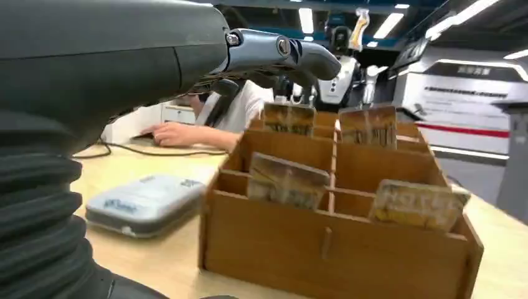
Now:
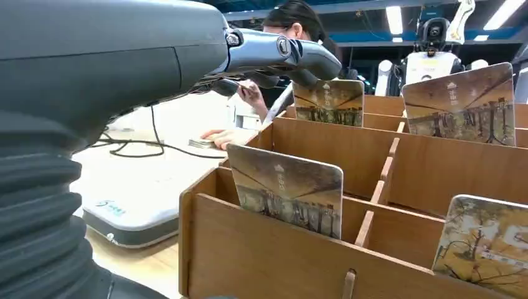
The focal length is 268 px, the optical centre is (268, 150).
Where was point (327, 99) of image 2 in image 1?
[288, 118]
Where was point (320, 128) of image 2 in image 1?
[282, 137]
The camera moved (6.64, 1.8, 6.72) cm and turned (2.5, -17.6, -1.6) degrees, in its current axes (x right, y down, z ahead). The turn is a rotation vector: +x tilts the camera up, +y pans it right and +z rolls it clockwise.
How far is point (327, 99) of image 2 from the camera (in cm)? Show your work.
In image 1: (288, 118)
Lens distortion: small
Without the rotation = (288, 118) rotated by (-2.5, 17.6, 1.6) degrees = (376, 130)
Shift in x = 376 - 327 = 49 px
Pixels from centre = 376 - 268 = 108 px
Depth = (focal length * move right - pixels from centre * move ahead) / shift = (268 * 6.64 - 108 * 6.72) / 49 = (1779.52 - 725.76) / 49 = 1053.76 / 49 = 21.5 cm
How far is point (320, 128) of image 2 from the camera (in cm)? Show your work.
In image 1: (282, 137)
Lens distortion: small
Without the rotation = (282, 137) rotated by (-2.5, 17.6, 1.6) degrees = (369, 150)
Shift in x = 369 - 320 = 49 px
Pixels from centre = 369 - 268 = 101 px
Depth = (focal length * move right - pixels from centre * move ahead) / shift = (268 * 6.64 - 101 * 6.72) / 49 = (1779.52 - 678.72) / 49 = 1100.8 / 49 = 22.5 cm
